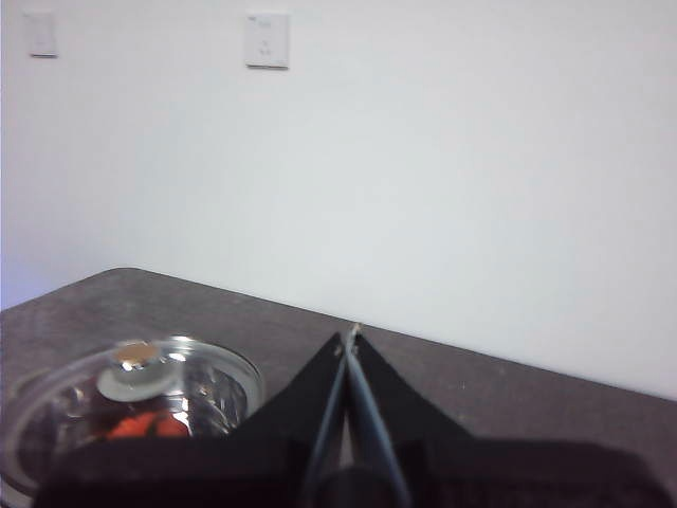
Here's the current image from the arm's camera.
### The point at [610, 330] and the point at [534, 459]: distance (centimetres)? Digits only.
81.5

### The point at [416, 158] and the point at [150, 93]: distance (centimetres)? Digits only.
54.9

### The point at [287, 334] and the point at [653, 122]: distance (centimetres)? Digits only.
65.8

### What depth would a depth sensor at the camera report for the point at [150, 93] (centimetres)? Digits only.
94.9

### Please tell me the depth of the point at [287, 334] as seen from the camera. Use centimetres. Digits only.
86.6

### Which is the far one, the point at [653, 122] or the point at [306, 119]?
point at [306, 119]

